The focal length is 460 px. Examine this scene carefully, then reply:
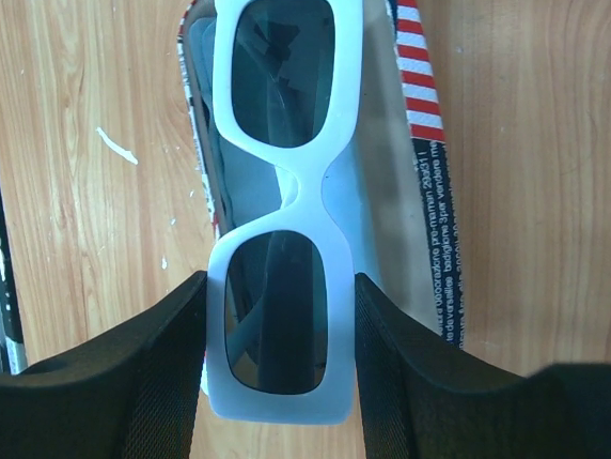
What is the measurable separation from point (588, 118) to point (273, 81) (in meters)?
0.116

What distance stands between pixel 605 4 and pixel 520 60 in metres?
0.031

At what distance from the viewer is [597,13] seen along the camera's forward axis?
16.0 centimetres

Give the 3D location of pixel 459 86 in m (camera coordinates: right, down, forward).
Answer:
(0.061, -0.057, 0.183)

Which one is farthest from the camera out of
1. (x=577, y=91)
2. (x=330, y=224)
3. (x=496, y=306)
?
(x=496, y=306)

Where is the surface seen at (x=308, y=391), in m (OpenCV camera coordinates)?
(0.001, 0.048, 0.138)

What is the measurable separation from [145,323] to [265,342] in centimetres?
4.7

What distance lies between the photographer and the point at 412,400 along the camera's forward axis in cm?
6.7

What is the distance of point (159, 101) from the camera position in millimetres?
242

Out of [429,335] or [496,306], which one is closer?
[429,335]

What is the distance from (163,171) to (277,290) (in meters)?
0.141

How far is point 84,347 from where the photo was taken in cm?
8.8

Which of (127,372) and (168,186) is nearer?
(127,372)

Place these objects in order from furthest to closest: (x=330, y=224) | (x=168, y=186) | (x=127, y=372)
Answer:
(x=168, y=186), (x=330, y=224), (x=127, y=372)

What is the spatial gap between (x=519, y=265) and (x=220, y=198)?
12.4cm

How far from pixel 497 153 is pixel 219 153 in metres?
0.110

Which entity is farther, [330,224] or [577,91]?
[577,91]

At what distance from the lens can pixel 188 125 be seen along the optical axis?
0.238 m

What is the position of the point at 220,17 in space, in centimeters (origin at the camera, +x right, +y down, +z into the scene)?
(-2.6, -6.6, 14.1)

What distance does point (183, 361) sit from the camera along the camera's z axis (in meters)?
0.105

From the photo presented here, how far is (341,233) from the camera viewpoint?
13.1cm

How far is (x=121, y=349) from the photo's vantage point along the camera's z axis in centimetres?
8.5

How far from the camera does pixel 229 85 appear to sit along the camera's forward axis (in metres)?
0.138
